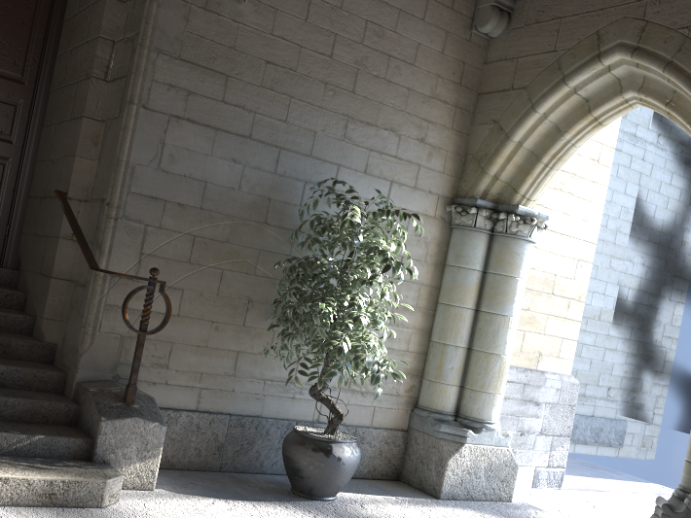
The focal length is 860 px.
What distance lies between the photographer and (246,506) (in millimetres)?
3859

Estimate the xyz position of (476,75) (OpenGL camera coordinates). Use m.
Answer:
(0.79, 1.10, -5.22)

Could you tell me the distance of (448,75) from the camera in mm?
5107

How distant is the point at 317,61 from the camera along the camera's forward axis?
4.62m

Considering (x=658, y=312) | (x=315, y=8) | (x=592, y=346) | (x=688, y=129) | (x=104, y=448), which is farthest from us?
(x=592, y=346)

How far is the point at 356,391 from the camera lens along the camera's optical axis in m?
4.91

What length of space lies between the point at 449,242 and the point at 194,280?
1648mm

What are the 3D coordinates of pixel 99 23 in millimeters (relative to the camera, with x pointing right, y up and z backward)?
(-1224, 1171, -4420)

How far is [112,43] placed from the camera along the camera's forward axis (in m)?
4.43

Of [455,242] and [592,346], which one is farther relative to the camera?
[592,346]

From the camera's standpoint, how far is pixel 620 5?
443cm

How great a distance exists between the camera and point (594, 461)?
11358 mm

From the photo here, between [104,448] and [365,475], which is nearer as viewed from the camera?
[104,448]

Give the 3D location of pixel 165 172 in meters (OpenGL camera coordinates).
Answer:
(-0.86, 0.41, -4.21)

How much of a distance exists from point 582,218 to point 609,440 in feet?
13.6

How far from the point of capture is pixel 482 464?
493 cm

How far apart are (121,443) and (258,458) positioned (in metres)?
1.01

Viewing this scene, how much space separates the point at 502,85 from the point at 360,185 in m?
1.06

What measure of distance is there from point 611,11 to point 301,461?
110 inches

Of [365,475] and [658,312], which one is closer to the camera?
[365,475]

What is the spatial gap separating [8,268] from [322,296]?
1.97 meters

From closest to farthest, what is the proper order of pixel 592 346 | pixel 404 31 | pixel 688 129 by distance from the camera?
pixel 688 129 → pixel 404 31 → pixel 592 346

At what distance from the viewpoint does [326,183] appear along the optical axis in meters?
4.56
